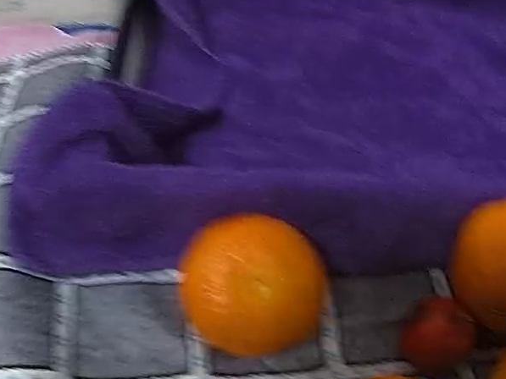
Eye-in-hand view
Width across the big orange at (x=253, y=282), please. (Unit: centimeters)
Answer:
approximately 4.1 centimeters
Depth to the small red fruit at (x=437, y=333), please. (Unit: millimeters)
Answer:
approximately 149 millimeters
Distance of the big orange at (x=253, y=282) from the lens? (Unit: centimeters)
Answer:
approximately 13.7 centimeters
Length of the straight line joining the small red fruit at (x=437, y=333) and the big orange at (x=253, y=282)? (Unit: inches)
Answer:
approximately 2.3 inches
